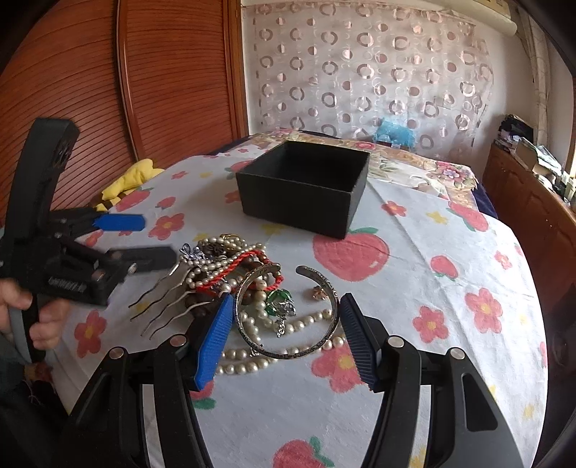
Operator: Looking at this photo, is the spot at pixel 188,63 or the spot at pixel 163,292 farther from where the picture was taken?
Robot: spot at pixel 188,63
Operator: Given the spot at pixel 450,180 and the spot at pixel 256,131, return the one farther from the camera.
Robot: spot at pixel 256,131
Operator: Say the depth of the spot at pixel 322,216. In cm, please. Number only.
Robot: 21.7
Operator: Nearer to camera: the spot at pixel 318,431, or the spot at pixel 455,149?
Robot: spot at pixel 318,431
